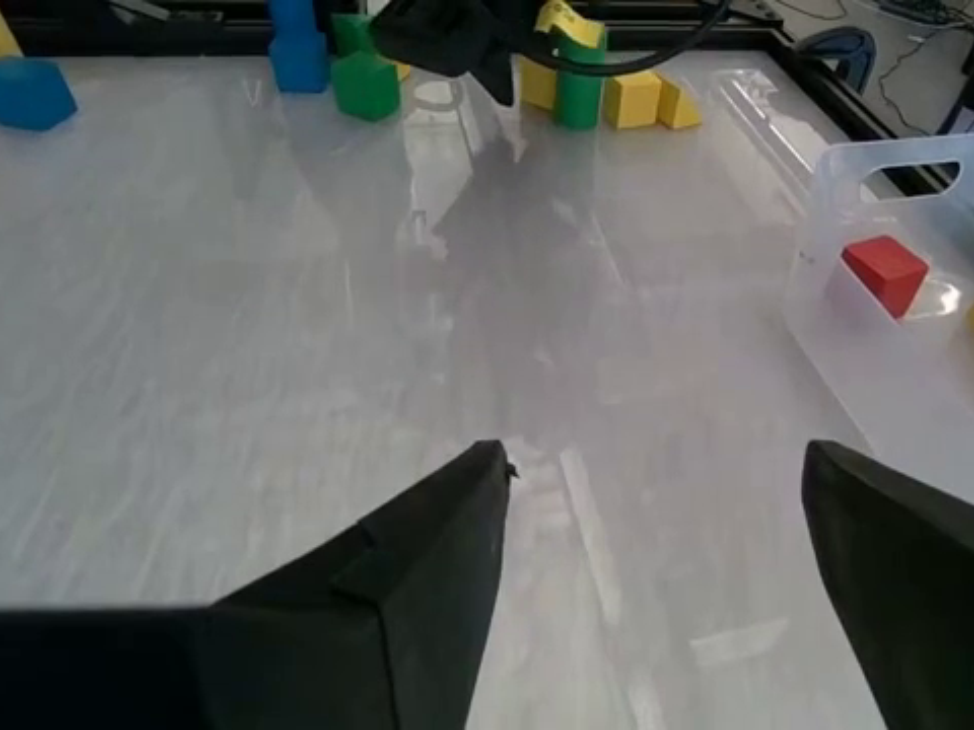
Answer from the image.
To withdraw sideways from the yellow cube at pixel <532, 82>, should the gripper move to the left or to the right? right
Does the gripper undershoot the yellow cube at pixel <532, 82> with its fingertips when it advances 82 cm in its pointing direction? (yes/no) No
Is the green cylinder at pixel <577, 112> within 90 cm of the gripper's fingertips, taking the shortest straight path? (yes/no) Yes
